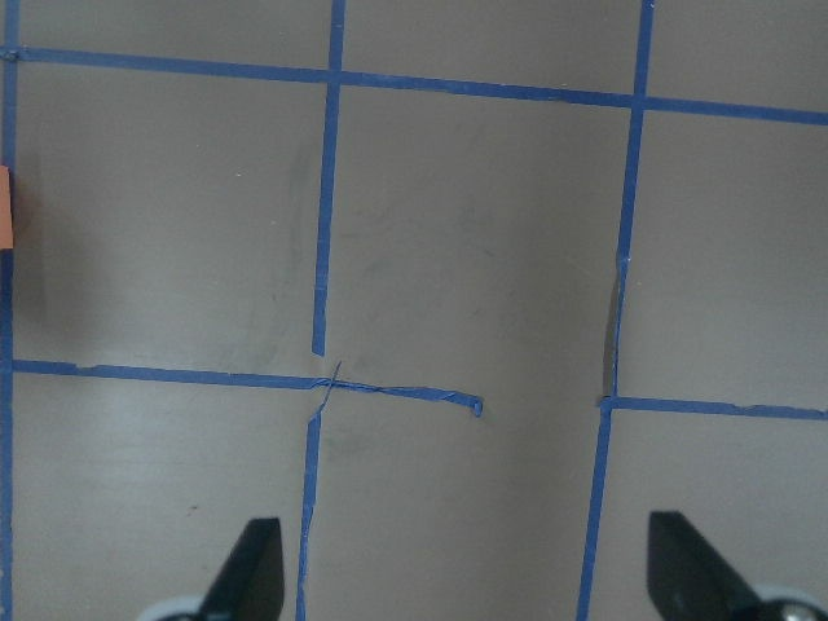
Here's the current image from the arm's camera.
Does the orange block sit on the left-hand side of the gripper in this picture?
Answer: Yep.
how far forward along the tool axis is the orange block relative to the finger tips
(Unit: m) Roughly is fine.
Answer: 0.30
